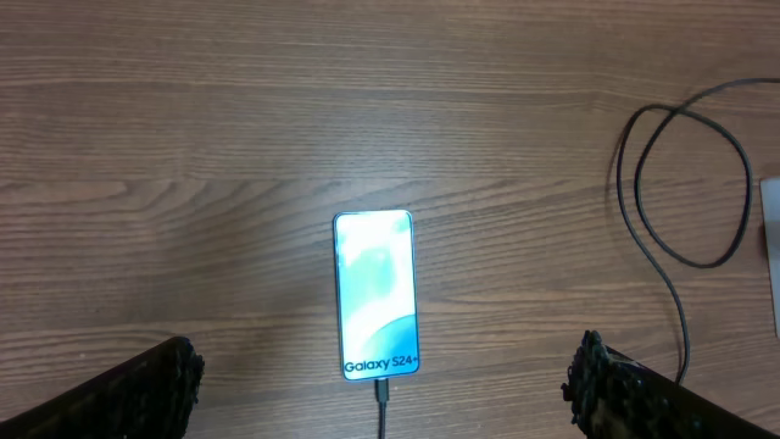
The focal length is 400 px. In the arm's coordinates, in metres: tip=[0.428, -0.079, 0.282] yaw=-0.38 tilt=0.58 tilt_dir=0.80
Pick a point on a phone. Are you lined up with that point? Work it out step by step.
Phone: at (372, 233)
Where the gripper would land: (316, 278)
Gap right in the picture ≈ 0.051 m
Gap up in the picture ≈ 0.043 m
Picture right, in the arm's axes = (cos(yaw), sin(yaw)) = (cos(-0.38), sin(-0.38)) = (0.929, -0.371)
Picture up, in the arm's axes = (-sin(yaw), cos(yaw)) = (0.371, 0.929)
Move = gap right * picture right + gap up * picture up = 0.051 * (0.929, -0.371) + 0.043 * (0.371, 0.929) = (0.063, 0.021) m
Goal = tip + move = (0.428, -0.079) + (0.063, 0.021) = (0.491, -0.058) m
Length of the move = sqrt(0.063^2 + 0.021^2) = 0.066 m
Lined up (within 0.02 m)? 0.066 >= 0.02, so no
